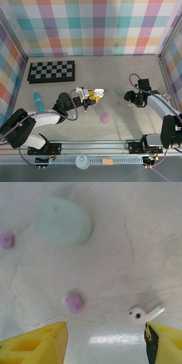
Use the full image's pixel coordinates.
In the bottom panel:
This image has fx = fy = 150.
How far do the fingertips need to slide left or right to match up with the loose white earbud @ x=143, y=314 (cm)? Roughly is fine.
4 cm to the right
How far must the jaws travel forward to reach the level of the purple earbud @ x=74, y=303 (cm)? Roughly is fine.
6 cm
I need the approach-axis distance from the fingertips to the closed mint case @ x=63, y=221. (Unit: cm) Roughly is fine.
7 cm
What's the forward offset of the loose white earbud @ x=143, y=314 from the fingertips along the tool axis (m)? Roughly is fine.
0.04 m
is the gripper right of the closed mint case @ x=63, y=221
yes
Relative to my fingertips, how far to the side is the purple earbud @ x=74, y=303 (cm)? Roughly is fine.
3 cm to the left
